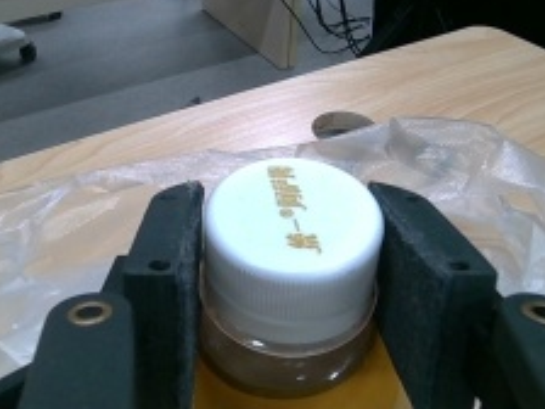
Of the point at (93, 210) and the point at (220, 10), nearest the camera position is the point at (93, 210).
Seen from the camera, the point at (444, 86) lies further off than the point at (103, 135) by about 7 cm.
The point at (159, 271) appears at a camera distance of 7 cm.
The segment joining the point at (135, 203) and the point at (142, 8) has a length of 201 cm.
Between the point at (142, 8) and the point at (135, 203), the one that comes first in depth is the point at (135, 203).
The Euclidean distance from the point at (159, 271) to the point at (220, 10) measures 199 cm.
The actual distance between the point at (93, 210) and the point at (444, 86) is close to 34 cm.
